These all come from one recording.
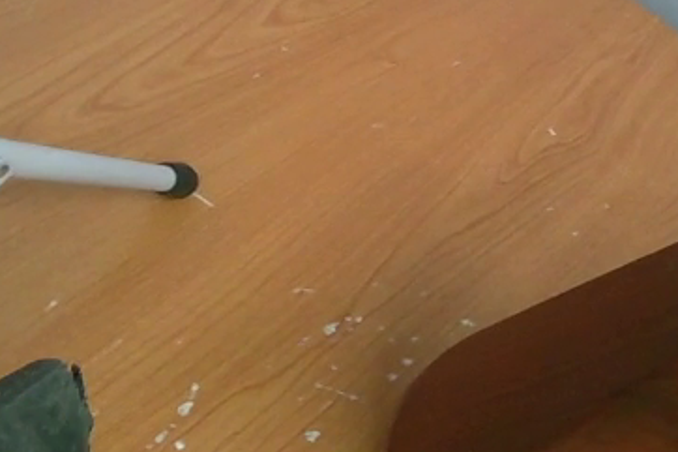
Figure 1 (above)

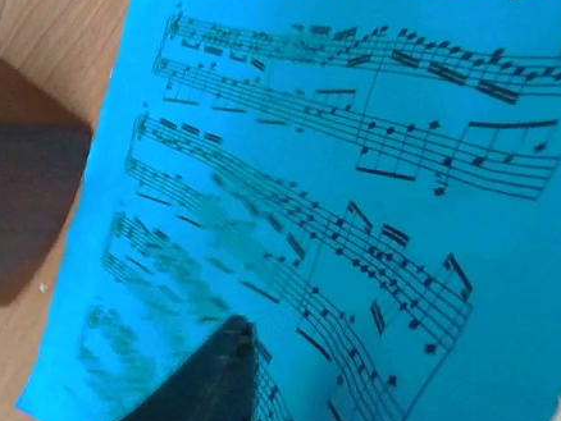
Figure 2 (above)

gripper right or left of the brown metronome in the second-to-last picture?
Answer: left
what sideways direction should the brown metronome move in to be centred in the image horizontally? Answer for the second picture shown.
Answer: right
